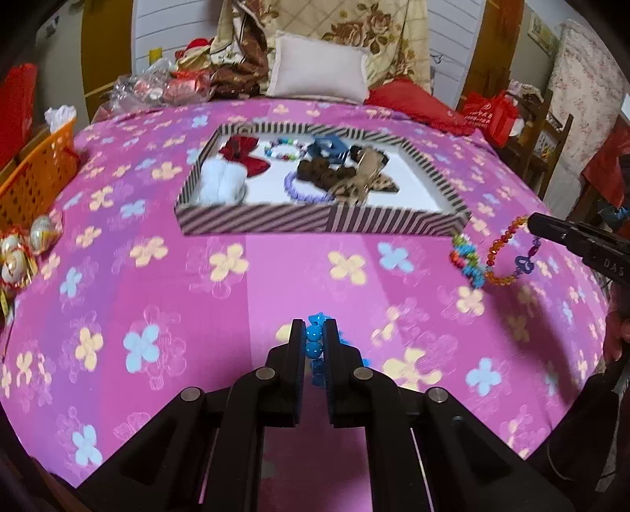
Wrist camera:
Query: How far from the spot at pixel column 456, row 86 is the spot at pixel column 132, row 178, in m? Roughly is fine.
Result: 1.56
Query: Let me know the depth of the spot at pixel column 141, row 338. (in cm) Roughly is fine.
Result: 15
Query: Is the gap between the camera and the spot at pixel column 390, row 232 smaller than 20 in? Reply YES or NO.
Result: YES
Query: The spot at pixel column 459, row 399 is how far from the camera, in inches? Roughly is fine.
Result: 6
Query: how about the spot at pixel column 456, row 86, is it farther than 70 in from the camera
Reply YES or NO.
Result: NO
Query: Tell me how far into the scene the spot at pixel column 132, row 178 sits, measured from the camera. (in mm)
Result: 273
